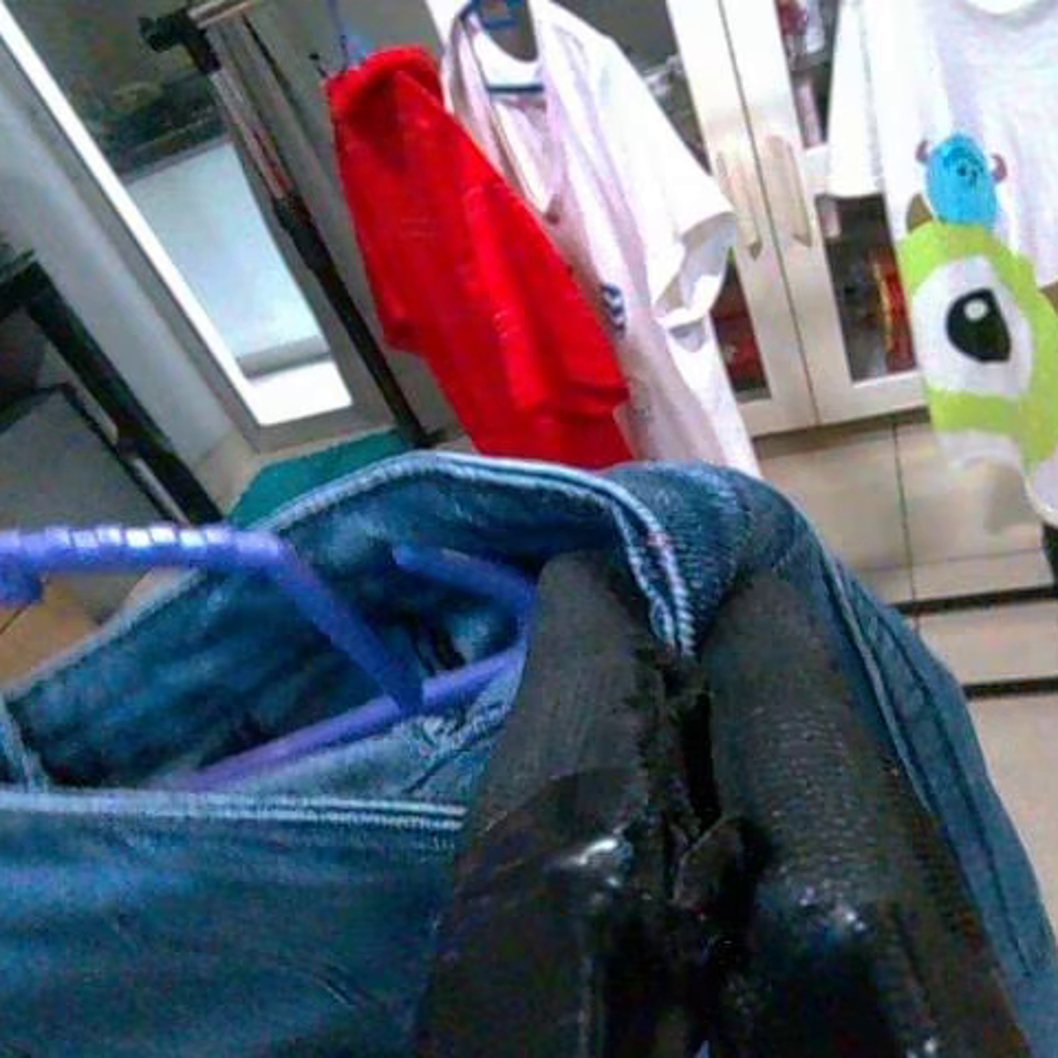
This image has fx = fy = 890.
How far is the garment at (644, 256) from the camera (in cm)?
71.3
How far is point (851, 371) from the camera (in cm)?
127.9
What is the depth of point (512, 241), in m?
0.674
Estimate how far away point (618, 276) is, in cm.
73.2
